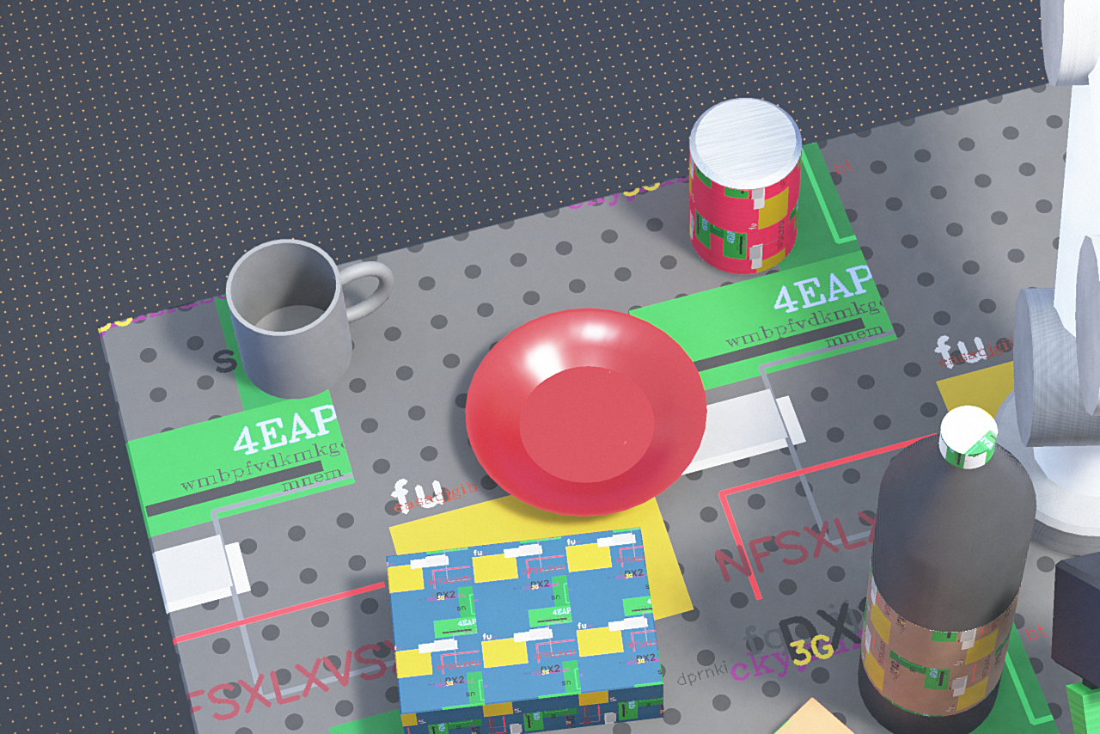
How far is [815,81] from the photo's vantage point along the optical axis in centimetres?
296.0

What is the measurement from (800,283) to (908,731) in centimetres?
34.3

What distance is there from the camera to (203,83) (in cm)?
298.7

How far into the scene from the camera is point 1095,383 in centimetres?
157.3

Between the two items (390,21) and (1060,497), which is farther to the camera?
(390,21)

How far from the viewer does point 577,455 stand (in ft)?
6.398

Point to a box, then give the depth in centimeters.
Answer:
[525, 635], 183.1 centimeters

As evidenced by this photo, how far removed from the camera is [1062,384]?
5.822ft

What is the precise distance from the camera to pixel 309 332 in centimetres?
192.2

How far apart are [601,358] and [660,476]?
10.4 centimetres

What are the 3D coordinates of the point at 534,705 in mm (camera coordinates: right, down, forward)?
(-9, 207, 1817)

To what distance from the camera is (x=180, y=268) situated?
2871 mm

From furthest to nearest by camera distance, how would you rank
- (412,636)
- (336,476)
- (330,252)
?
(330,252) → (336,476) → (412,636)

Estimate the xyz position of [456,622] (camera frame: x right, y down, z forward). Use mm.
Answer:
(-58, 158, 1838)

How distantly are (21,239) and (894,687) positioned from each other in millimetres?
1359

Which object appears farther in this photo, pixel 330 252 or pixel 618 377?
pixel 330 252

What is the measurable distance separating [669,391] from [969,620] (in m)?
0.339

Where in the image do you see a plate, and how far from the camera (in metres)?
(586, 412), 1.967 metres

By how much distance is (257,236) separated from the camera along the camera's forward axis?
288.7 centimetres
